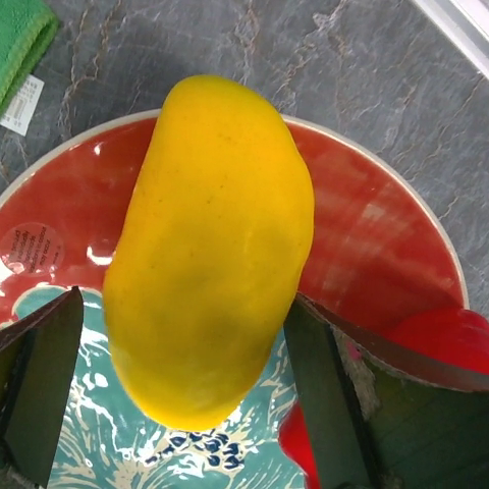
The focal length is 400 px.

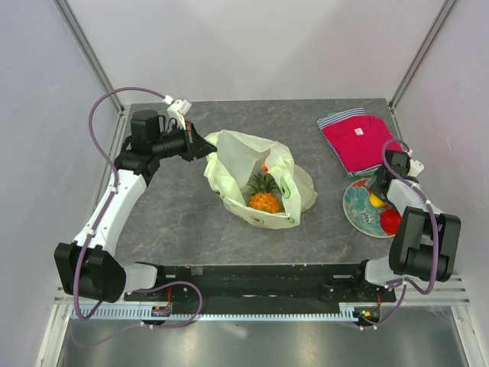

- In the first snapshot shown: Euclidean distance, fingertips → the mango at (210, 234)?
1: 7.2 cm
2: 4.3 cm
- 2
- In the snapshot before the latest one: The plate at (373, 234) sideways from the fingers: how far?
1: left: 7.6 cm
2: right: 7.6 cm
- 2
